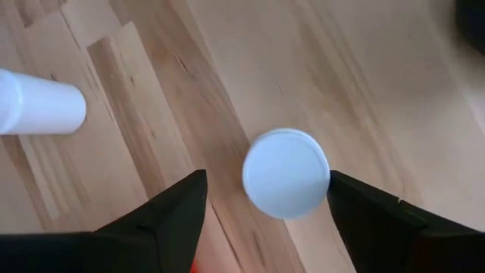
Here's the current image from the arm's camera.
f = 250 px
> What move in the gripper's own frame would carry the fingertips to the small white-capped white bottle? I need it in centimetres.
right by 0.5 / up by 0.9 / back by 1.0
